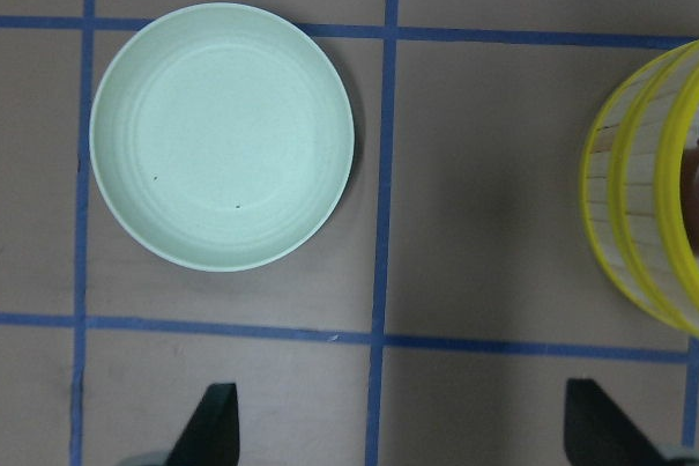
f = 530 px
Measured at the fingertips, my distance to the plate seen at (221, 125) is 30.8 cm.
